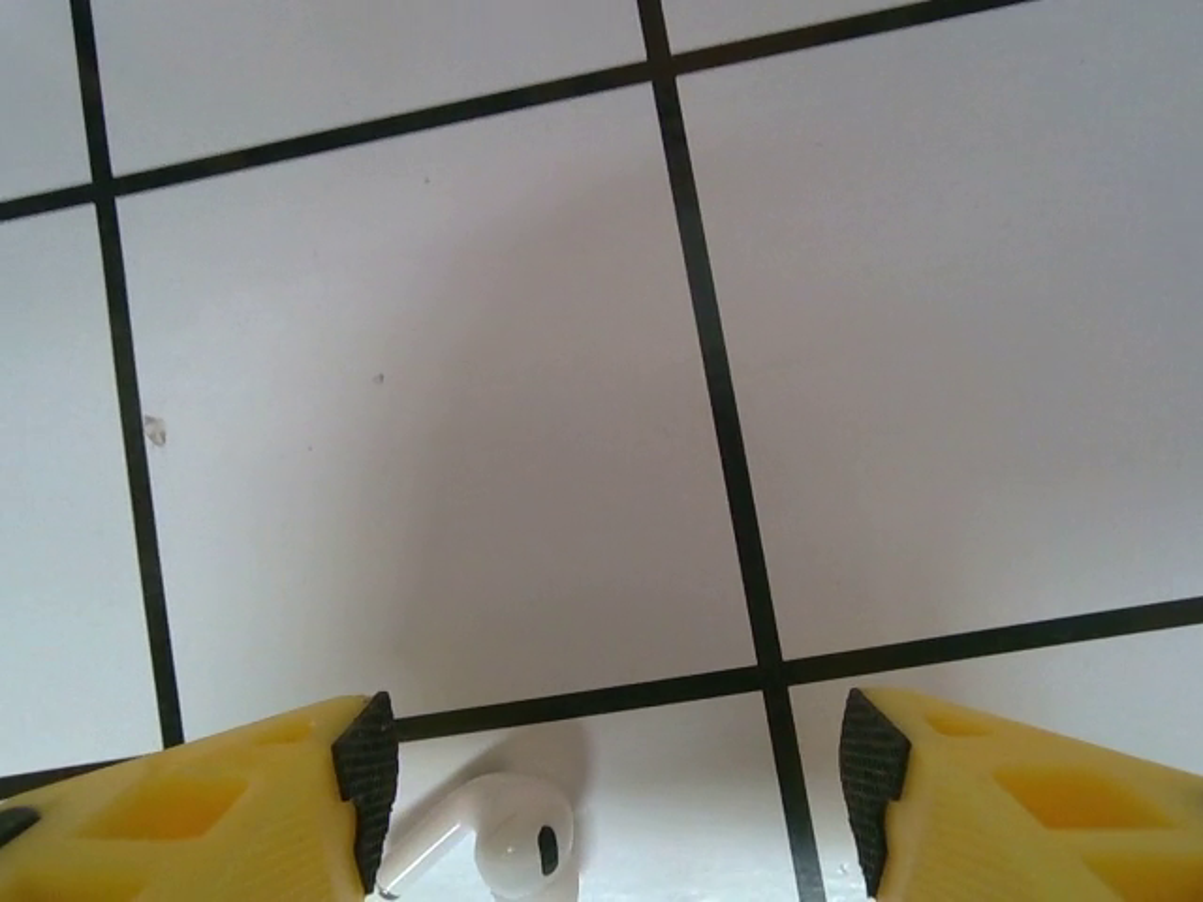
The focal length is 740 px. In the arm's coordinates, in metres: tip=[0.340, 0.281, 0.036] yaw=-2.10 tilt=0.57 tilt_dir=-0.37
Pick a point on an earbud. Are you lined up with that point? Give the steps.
Earbud: pixel (519, 818)
Spot straight below the gripper: (632, 690)
Error right in the picture ≈ -0.018 m
Error up in the picture ≈ -0.020 m
Picture right, in the arm's axes = (cos(yaw), sin(yaw)) = (cos(-2.10), sin(-2.10)) = (-0.505, -0.863)
Picture up, in the arm's axes = (-sin(yaw), cos(yaw)) = (0.863, -0.505)
Move = error right × picture right + error up × picture up = -0.018 × (-0.505, -0.863) + (-0.020) × (0.863, -0.505) = (-0.008, 0.026) m
Goal = tip + move = (0.340, 0.281) + (-0.008, 0.026) = (0.332, 0.307) m
Distance to move = √((-0.008)² + 0.026²) = 0.027 m
Lined up (within 0.02 m)? 0.027 ≥ 0.02, so no
